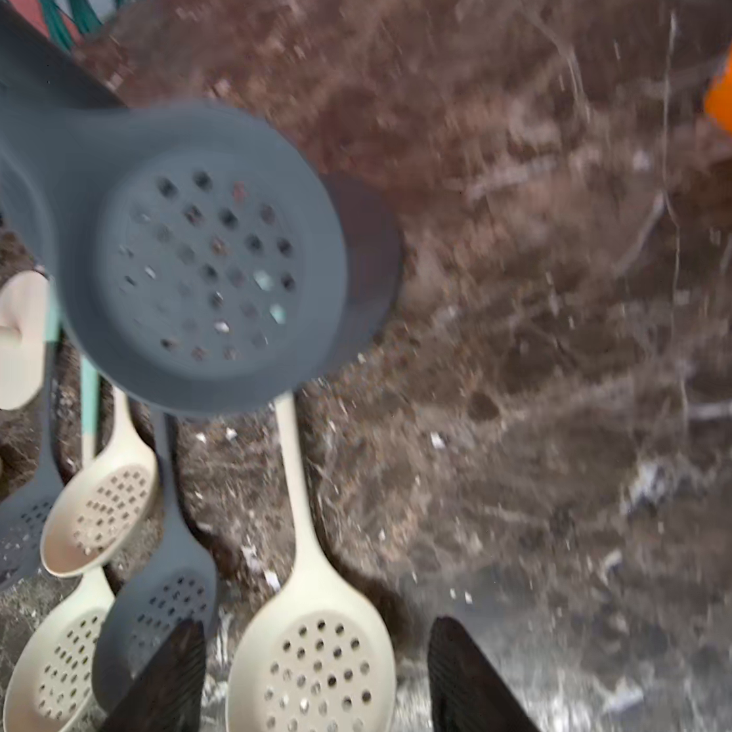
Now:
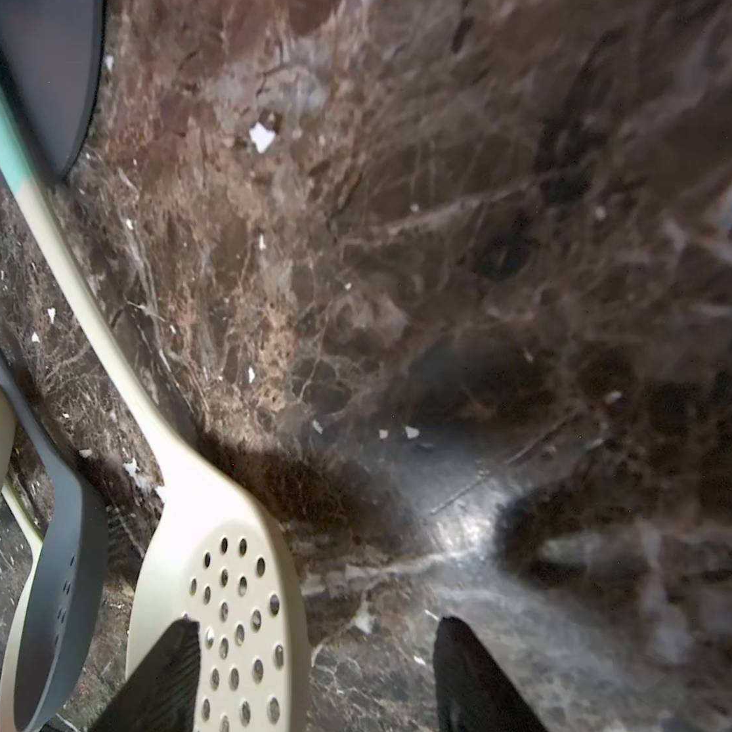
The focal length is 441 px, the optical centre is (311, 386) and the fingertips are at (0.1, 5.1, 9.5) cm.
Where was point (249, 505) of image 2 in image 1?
[363, 605]
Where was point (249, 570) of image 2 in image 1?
[344, 645]
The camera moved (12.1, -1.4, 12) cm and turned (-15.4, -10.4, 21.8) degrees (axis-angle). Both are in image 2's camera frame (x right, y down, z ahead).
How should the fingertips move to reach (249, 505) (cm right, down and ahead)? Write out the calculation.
Match in image 1: (363, 605)
Lens distortion: small
With the camera's turn undone = (363, 605) rotated by (15.4, 10.4, -21.8) degrees = (492, 434)
Disparity in x = 492 - 249 = 243 px
Pixels from centre = 492 - 311 = 181 px
Depth = (focal length * move right - pixels from centre * move ahead) / disparity = (441 * 12.1 - 181 * 12) / 243 = (5336.1 - 2172) / 243 = 3164.1 / 243 = 13.0 cm
Right of the camera ~ -1.8 cm
Down from the camera ~ 3.3 cm
From the fingertips = (right, down, depth) - fingertips = (-1.8, 3.3, 13.0) - (0.1, 5.1, 9.5) = (-1.9, -1.8, 3.5) cm
Between the fingers? no
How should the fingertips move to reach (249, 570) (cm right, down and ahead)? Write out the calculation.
Match in image 1: (344, 645)
Lens distortion: small
With the camera's turn undone = (344, 645) rotated by (15.4, 10.4, -21.8) degrees = (485, 472)
Disparity in x = 485 - 249 = 236 px
Pixels from centre = 485 - 311 = 174 px
Depth = (focal length * move right - pixels from centre * move ahead) / disparity = (441 * 12.1 - 174 * 12) / 236 = (5336.1 - 2088) / 236 = 3248.1 / 236 = 13.8 cm
Right of the camera ~ -2.0 cm
Down from the camera ~ 5.4 cm
From the fingertips = (right, down, depth) - fingertips = (-2.0, 5.4, 13.8) - (0.1, 5.1, 9.5) = (-2.1, 0.3, 4.3) cm
Between the fingers? no
